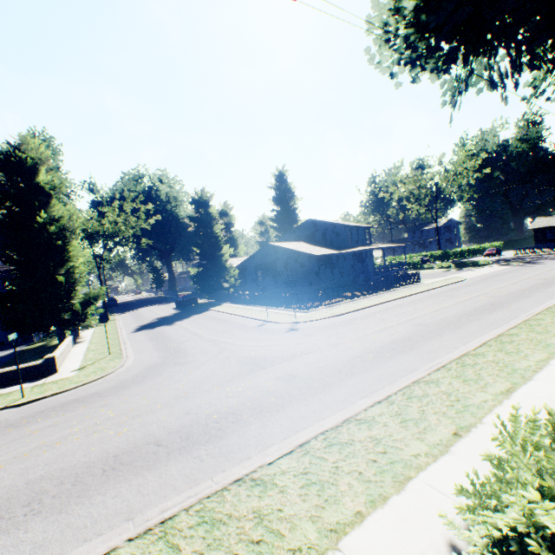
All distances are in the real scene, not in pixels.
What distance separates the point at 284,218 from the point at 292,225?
3.28 m

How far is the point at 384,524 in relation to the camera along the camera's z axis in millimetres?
3812

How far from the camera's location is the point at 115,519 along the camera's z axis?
463 cm

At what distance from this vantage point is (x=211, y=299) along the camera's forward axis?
41656 millimetres

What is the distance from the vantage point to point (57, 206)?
20719 millimetres

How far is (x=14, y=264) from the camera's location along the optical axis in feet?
66.2

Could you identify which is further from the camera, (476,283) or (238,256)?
(238,256)

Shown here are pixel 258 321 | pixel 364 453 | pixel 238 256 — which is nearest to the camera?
pixel 364 453

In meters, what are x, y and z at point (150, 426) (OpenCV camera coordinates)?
(-3.40, 3.99, 7.44)

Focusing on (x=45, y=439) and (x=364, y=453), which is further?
(x=45, y=439)

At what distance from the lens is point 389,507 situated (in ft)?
13.3

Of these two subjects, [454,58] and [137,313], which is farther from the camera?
[137,313]

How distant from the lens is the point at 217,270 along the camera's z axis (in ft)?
124

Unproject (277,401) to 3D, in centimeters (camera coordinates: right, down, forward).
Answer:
(1, 352, 785)

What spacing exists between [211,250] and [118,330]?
1708 cm

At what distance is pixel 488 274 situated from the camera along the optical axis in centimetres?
2866

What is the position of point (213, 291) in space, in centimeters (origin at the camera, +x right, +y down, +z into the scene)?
(-871, 195, 3791)

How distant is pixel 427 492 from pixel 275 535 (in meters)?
2.37

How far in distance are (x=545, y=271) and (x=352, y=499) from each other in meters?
31.6

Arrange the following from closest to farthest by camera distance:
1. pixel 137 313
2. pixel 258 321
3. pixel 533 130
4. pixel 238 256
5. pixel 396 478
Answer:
pixel 396 478, pixel 258 321, pixel 137 313, pixel 238 256, pixel 533 130

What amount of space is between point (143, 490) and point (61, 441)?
3776mm

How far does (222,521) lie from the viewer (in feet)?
13.7

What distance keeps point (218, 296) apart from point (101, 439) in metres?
31.5
